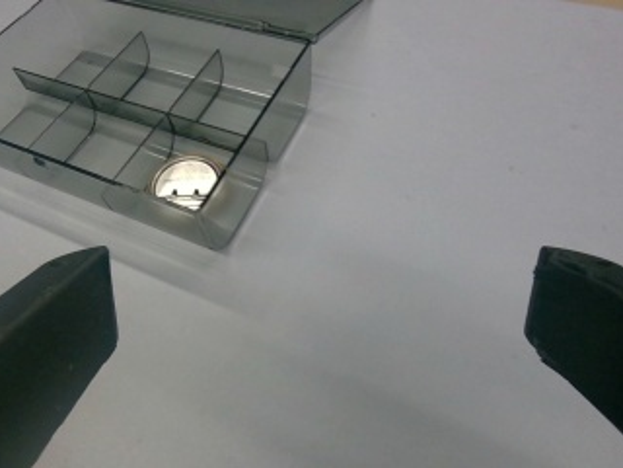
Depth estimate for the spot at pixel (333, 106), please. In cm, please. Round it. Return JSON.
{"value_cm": 26}

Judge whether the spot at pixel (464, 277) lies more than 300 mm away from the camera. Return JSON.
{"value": false}

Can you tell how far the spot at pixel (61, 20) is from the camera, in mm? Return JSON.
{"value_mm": 273}

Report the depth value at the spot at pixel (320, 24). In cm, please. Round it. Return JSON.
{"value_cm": 26}

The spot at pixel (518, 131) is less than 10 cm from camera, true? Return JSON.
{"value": false}

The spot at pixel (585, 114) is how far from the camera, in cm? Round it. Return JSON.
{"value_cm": 26}

